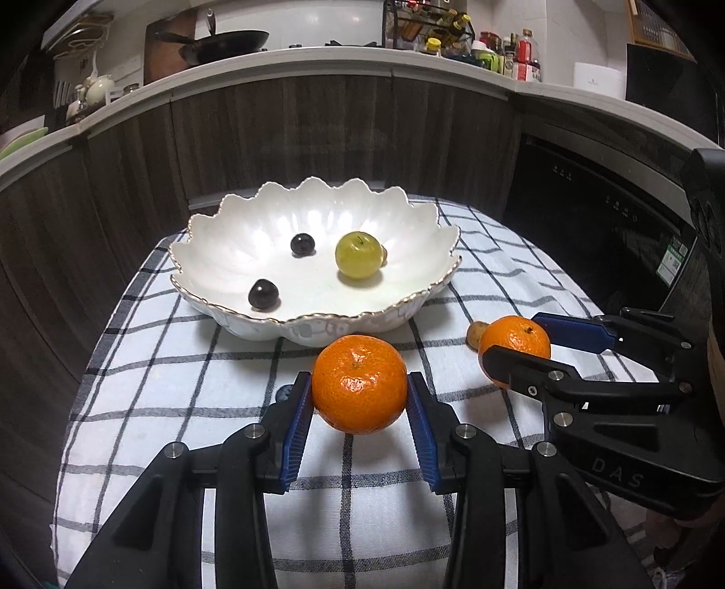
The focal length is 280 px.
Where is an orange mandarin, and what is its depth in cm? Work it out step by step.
Pixel: (359, 383)
Opposite edges: (311, 384), (407, 384)
Size in the image = 407 - 311 = 96 px
Real size ≈ 3.9 cm
Depth = focal length · real size / size in the image = 280 · 3.9 / 96 = 11.4 cm
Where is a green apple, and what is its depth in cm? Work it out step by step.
Pixel: (359, 253)
Opposite edges: (339, 240), (377, 271)
Size in the image = √((377 - 339)² + (271 - 240)²) = 49 px
Real size ≈ 4.8 cm
Depth = focal length · real size / size in the image = 280 · 4.8 / 49 = 27.4 cm
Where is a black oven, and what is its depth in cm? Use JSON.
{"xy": [589, 227], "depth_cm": 45.7}
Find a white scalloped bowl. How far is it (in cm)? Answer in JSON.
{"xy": [217, 245], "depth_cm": 28.7}
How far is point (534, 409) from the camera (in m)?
0.179
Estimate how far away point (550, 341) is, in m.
0.145
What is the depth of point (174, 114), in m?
0.487
